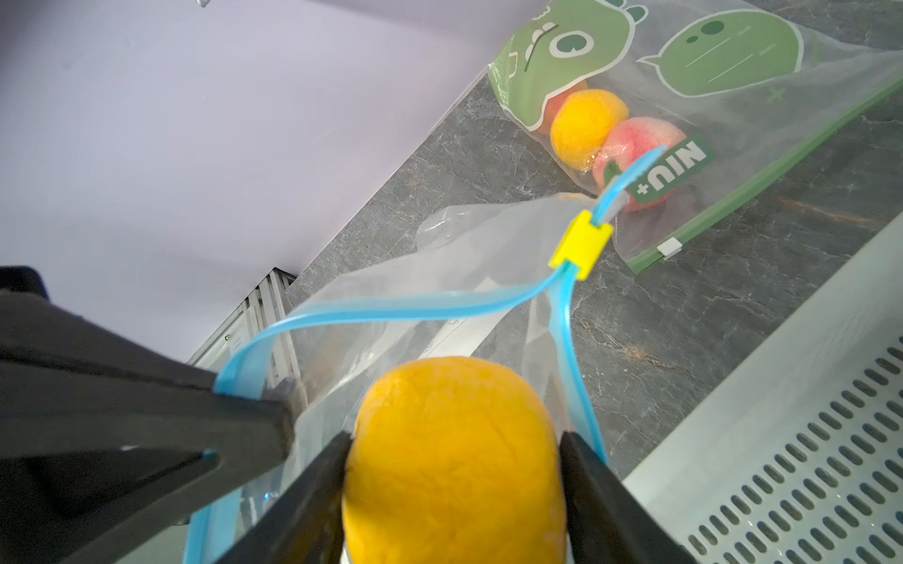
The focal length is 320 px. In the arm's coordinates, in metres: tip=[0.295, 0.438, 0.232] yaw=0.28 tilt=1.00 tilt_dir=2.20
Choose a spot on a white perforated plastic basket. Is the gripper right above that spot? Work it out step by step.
White perforated plastic basket: at (772, 480)
Where the gripper would land: (455, 454)
Gap right in the picture ~ 0.122 m
Gap up in the picture ~ -0.016 m
Picture right, in the arm's axes = (cos(yaw), sin(yaw)) = (cos(0.28), sin(0.28)) = (0.961, 0.276)
Picture up, in the arm's axes = (-sin(yaw), cos(yaw)) = (-0.276, 0.961)
Move = gap right * picture right + gap up * picture up = 0.122 * (0.961, 0.276) + (-0.016) * (-0.276, 0.961) = (0.122, 0.018) m
Goal = tip + move = (0.295, 0.438) + (0.122, 0.018) = (0.417, 0.456) m
Distance to move = sqrt(0.122**2 + 0.018**2) = 0.123 m
Lined up (within 0.02 m)? 0.123 >= 0.02, so no
